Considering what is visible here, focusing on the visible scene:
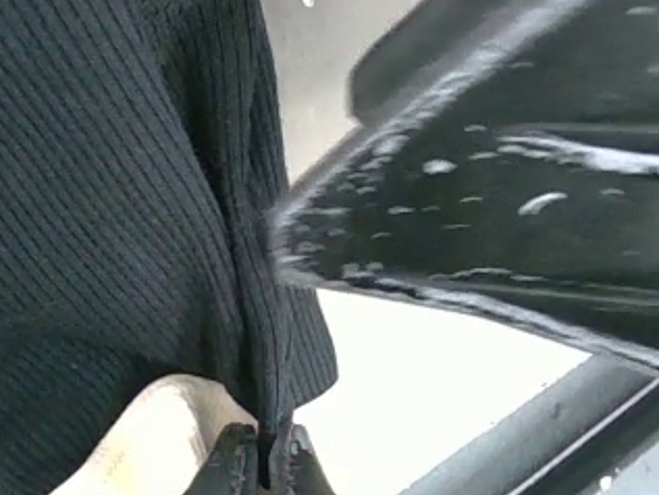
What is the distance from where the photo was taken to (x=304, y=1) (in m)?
0.170

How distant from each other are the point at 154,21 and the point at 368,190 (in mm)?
62

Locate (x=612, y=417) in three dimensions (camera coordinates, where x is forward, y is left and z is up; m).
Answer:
(0.260, -0.089, -0.054)

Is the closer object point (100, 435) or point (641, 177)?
point (641, 177)

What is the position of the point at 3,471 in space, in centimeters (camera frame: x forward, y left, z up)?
(13.0, 5.5, -3.8)

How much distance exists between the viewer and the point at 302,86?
0.171 metres

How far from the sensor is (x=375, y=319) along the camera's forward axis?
188 mm

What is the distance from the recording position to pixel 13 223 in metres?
0.125

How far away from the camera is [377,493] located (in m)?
0.192

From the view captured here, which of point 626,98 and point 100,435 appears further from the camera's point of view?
point 100,435

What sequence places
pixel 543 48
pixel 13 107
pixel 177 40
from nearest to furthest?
pixel 543 48, pixel 13 107, pixel 177 40

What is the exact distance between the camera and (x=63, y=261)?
0.128 m

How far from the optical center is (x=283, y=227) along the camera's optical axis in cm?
10.7

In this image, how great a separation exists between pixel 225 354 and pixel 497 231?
0.196ft

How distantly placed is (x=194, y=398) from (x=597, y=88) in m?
0.082

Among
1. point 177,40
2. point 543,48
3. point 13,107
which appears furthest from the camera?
point 177,40

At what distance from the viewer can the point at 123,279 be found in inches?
5.22

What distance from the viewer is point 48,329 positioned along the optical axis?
0.131 metres

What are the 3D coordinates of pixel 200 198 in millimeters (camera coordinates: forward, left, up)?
(138, 22, 8)

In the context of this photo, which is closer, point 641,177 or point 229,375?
point 641,177

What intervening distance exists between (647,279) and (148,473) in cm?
8.4

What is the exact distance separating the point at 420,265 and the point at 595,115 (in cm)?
2.7
